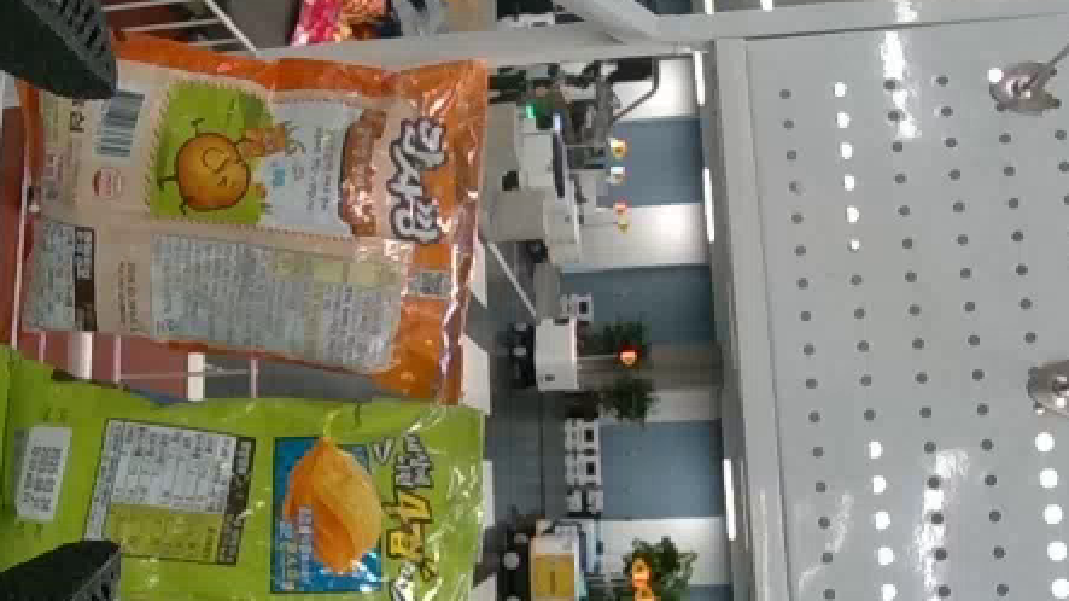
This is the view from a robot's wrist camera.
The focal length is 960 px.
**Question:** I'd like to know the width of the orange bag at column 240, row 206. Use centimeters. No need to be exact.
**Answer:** About 14cm.

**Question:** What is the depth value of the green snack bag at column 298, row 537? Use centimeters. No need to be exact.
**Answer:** Its depth is about 42cm.

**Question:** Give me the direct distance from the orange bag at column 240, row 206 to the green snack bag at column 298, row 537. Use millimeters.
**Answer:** It's about 151mm.

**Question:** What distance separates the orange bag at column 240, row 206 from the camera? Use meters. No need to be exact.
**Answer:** Roughly 0.43m from the viewpoint.

